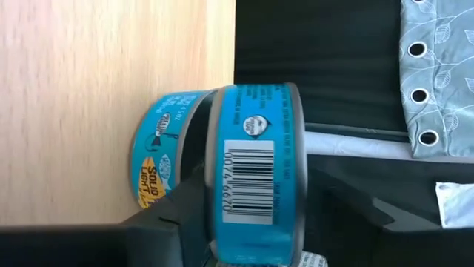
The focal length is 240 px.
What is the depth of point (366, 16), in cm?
87.5
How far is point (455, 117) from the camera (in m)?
0.75
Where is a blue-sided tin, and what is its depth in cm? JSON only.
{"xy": [255, 154], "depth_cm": 8.3}
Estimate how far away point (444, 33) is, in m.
0.76
